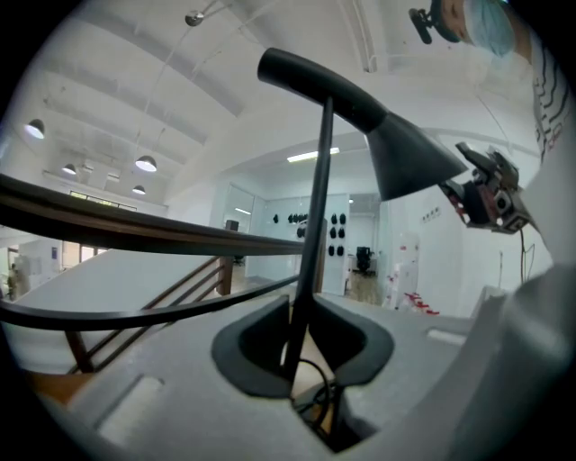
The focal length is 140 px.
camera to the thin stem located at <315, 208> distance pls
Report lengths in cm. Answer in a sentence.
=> The distance between the lens and the thin stem located at <315, 208> is 10.0 cm.
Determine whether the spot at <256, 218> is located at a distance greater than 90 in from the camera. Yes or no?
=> Yes
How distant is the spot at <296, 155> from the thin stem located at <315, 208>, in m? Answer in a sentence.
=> The vector from the thin stem located at <315, 208> to the spot at <296, 155> has a length of 2.015 m.
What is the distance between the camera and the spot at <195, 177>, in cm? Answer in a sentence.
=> In this image, the depth of the spot at <195, 177> is roughly 303.6 cm.
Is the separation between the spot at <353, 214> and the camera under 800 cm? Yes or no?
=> Yes
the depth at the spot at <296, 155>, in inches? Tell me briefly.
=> The depth of the spot at <296, 155> is 71.8 in.
